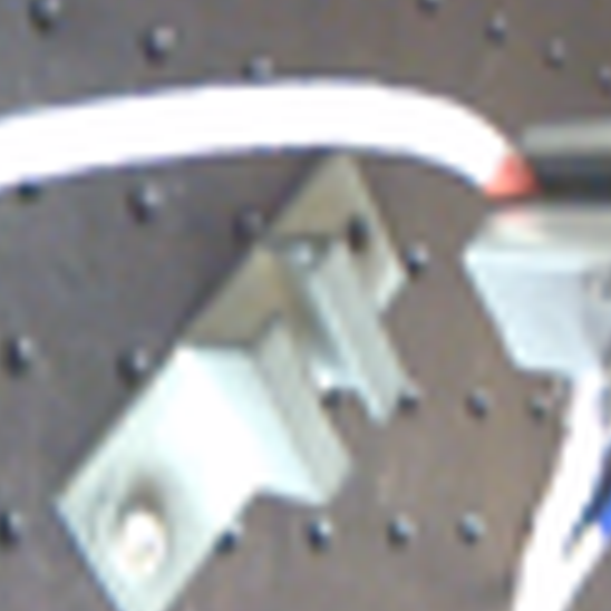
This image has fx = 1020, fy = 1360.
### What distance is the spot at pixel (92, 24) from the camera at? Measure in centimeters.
19.3 cm.

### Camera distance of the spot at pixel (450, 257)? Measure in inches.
Estimated at 9.9 in.

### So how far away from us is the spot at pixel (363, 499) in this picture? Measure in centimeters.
23.5 cm or so.

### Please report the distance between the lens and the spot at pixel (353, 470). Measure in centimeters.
Roughly 23.3 cm.

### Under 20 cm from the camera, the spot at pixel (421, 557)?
nope

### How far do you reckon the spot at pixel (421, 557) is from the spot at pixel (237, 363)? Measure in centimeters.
It's about 8.0 cm.

